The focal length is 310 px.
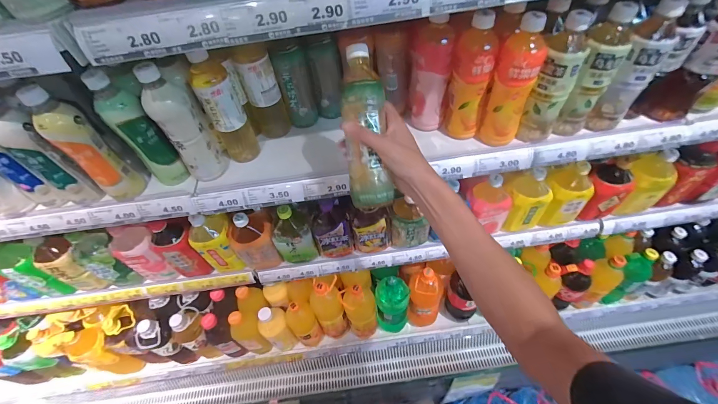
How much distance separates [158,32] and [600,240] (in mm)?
1150

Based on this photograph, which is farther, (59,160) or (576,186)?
(576,186)

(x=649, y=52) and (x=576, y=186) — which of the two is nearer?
(x=649, y=52)

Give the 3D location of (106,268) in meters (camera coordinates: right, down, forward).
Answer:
(-0.605, 0.160, 0.751)

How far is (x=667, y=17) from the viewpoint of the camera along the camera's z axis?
1.399 feet

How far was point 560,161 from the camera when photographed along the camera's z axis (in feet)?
1.903

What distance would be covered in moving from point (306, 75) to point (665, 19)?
1.791 feet

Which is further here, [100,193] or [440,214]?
[100,193]

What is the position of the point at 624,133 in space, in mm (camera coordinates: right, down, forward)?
(477, -123, 561)

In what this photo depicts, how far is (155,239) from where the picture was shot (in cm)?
71.4

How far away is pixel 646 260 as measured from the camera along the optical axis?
89.5cm

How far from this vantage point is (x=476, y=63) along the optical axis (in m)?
0.477

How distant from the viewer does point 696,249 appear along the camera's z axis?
2.943 feet

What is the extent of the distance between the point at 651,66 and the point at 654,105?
129 mm

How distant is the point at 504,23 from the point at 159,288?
3.214 feet

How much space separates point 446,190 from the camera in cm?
41.7

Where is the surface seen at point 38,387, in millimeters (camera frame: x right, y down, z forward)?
(-1076, 623, 1051)

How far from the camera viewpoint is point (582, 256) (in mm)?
934

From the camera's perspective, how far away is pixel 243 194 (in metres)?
0.589

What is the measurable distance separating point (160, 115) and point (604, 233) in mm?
1047

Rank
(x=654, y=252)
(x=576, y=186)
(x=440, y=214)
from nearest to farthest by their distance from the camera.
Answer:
(x=440, y=214), (x=576, y=186), (x=654, y=252)

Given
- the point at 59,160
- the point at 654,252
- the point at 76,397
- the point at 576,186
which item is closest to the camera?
the point at 59,160

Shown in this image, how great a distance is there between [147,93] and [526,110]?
1.984 ft
